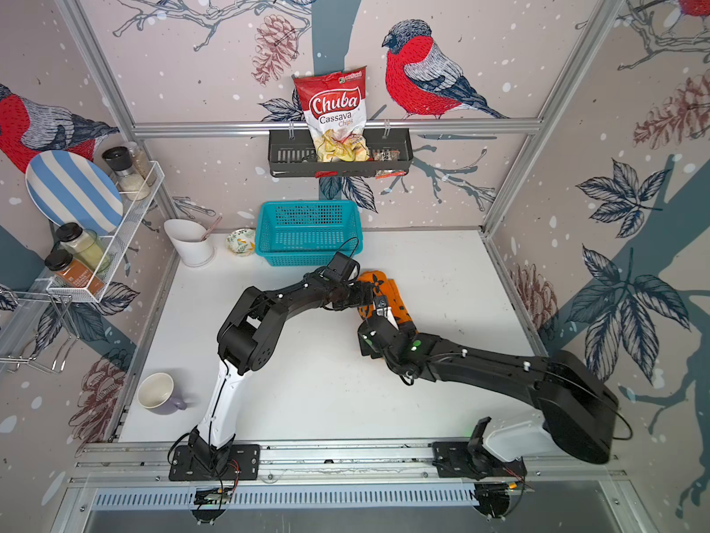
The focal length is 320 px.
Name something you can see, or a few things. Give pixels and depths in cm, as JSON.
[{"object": "white ceramic utensil cup", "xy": [191, 239], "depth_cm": 110.8}, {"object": "small patterned bowl", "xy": [242, 242], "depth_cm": 118.7}, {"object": "teal plastic basket", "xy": [288, 233], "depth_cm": 123.5}, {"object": "white mug", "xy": [154, 395], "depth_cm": 81.9}]
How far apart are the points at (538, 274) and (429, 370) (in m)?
0.66
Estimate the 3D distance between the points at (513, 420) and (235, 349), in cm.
51.5
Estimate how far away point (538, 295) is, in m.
1.01
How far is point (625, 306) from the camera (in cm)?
72.4
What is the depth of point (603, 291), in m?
0.78
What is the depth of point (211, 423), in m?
0.62
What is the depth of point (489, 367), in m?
0.53
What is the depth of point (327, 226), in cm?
124.2
